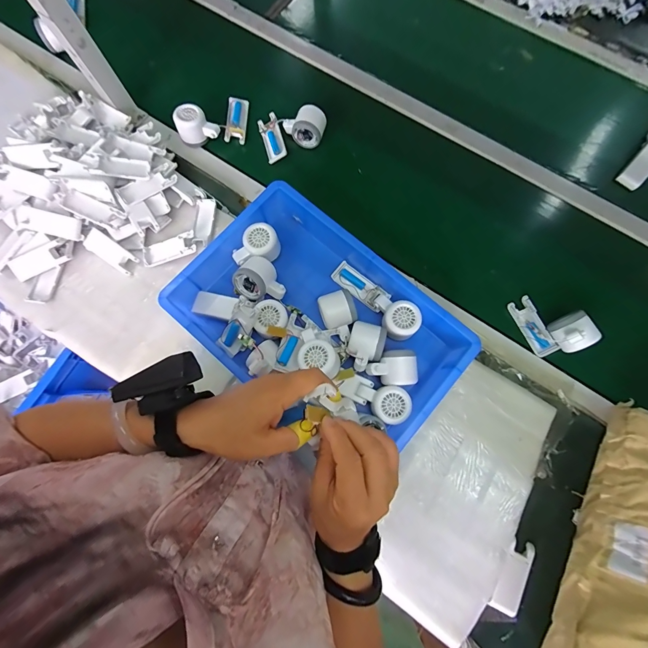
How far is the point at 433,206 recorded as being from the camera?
2.664 ft

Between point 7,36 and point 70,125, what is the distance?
0.368 m

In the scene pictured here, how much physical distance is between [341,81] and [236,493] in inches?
31.38

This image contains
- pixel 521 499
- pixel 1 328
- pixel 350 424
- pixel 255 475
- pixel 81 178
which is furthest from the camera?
pixel 1 328

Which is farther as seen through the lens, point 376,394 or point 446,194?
point 446,194

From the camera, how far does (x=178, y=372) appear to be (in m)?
0.283

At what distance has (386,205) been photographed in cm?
82.6

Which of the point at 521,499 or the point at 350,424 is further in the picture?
the point at 521,499

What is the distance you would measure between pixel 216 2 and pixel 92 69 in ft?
1.204

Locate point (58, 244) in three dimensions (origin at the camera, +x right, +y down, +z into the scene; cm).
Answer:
(-47.5, -14.3, 60.2)

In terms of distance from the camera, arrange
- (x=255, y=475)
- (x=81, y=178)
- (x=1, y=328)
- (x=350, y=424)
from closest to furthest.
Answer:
(x=350, y=424), (x=255, y=475), (x=81, y=178), (x=1, y=328)

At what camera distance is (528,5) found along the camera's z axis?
740 millimetres

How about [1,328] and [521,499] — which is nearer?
[521,499]

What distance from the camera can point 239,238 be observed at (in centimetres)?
56.6

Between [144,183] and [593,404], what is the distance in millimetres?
864

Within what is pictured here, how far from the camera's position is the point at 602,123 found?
0.676 metres

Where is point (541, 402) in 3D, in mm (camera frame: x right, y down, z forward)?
(358, 129, 553)

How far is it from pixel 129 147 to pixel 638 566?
968 millimetres

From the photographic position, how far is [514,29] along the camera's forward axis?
73.6 cm

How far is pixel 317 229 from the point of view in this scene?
61.1cm

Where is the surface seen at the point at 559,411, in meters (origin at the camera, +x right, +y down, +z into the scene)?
(0.388, 0.144, 0.553)

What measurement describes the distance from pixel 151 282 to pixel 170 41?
565 millimetres

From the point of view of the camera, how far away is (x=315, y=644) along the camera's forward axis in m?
0.231
